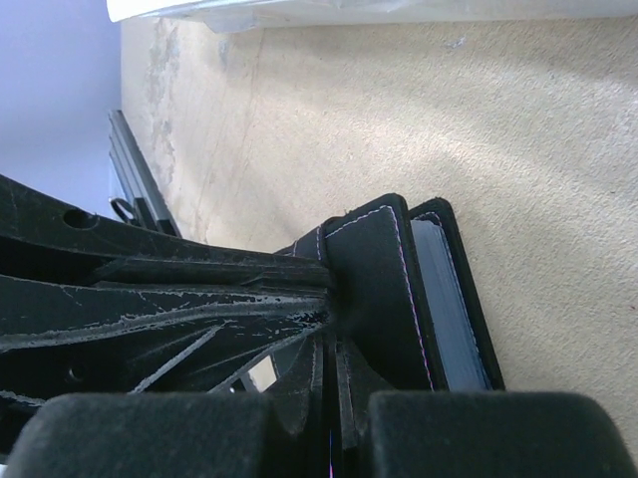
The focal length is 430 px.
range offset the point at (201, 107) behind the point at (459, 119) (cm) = 19
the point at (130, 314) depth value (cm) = 11
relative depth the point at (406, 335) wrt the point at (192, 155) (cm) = -23
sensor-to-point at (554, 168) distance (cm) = 11
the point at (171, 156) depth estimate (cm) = 40
